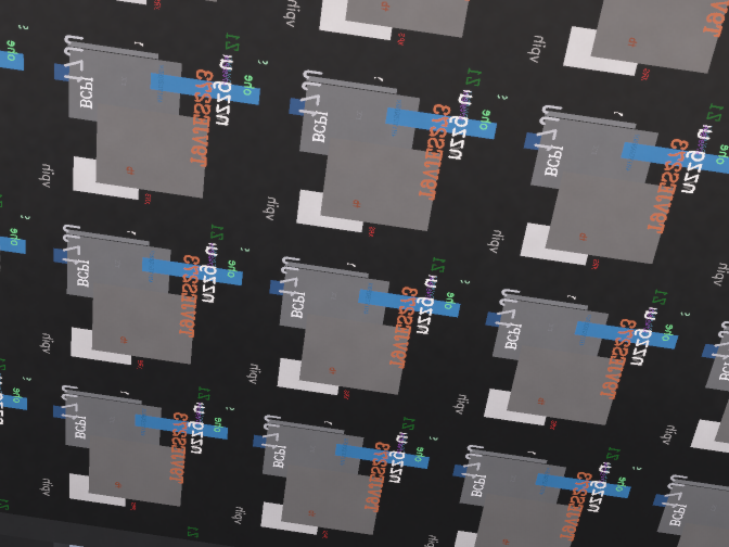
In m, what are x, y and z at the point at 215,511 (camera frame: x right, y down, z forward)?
(-0.046, 0.073, 0.530)

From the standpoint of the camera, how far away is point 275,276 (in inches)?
18.45

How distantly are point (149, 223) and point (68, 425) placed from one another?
84 millimetres

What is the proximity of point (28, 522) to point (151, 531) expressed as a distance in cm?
3.9

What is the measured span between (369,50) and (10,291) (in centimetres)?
13.1

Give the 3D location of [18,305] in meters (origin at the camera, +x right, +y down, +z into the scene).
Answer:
(-0.097, 0.009, 0.483)

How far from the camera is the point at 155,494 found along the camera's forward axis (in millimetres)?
527

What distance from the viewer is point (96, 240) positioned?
466mm

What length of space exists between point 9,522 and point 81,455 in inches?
1.66

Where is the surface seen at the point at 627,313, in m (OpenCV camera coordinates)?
(0.071, 0.011, 0.466)

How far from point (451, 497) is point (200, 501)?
3.04 inches

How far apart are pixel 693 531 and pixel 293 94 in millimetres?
189

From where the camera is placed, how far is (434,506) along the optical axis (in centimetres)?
52.0

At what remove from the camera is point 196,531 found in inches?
21.11

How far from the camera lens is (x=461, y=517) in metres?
0.522

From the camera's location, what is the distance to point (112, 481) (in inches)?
20.68

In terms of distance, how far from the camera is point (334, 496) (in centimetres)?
52.1

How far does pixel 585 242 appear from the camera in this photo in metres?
0.452
